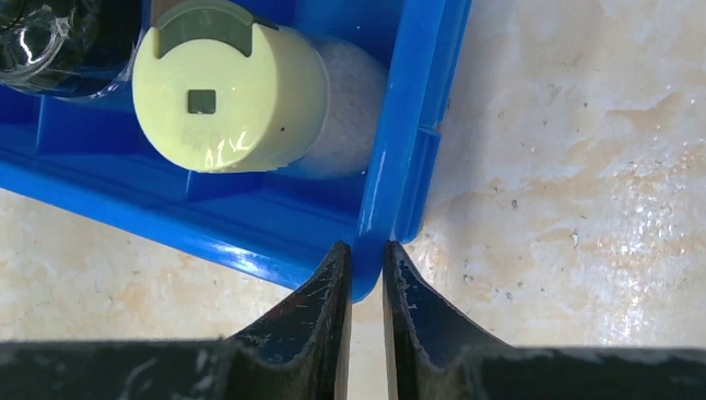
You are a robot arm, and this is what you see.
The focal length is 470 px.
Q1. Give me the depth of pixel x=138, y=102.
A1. The camera is 135 mm from pixel x=138, y=102.

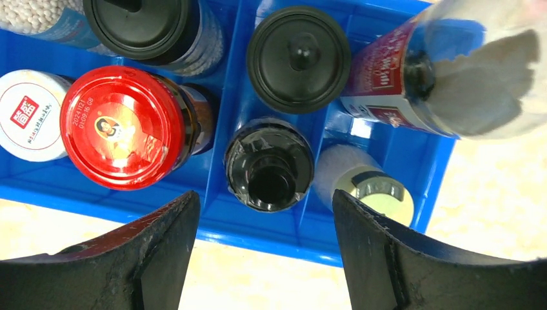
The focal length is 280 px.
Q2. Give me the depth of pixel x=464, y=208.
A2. The camera is 298 mm from pixel x=464, y=208.

